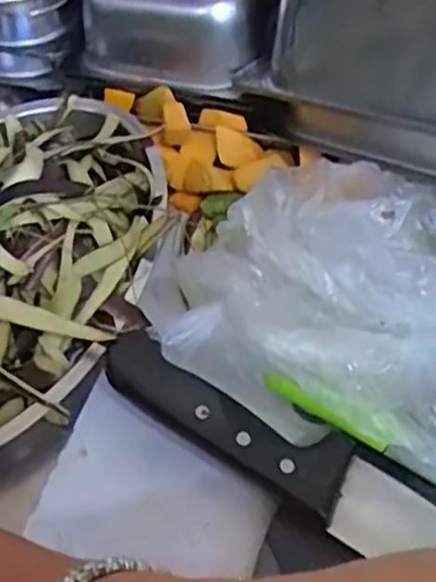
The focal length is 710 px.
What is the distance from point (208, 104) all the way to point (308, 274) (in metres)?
0.227

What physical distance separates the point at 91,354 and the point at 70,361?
0.013 m

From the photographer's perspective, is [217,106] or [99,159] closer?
[99,159]

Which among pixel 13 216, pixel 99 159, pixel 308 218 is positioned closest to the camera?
pixel 308 218

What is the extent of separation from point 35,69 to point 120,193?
18.9 centimetres

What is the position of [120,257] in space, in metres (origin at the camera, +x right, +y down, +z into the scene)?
(-0.060, -0.020, 0.427)

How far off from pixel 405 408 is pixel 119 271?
0.181 metres

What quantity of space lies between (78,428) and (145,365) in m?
0.057

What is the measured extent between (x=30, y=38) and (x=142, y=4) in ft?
0.307

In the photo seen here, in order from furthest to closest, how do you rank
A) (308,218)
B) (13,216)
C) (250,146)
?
(250,146) → (13,216) → (308,218)

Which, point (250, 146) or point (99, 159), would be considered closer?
point (99, 159)

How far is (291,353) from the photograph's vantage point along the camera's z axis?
0.335 metres

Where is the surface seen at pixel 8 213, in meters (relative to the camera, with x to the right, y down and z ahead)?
(-0.121, -0.045, 0.397)

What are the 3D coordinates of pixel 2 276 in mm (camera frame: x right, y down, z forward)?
(-124, -8, 395)

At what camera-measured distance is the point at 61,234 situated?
403mm

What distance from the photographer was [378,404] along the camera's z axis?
0.338 m

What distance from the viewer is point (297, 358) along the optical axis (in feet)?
1.099

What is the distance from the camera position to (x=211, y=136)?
1.700 feet

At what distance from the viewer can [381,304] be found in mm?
362

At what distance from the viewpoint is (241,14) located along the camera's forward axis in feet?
1.687

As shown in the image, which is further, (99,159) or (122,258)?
(99,159)

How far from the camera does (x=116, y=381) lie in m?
0.389

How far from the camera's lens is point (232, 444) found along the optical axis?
364 mm
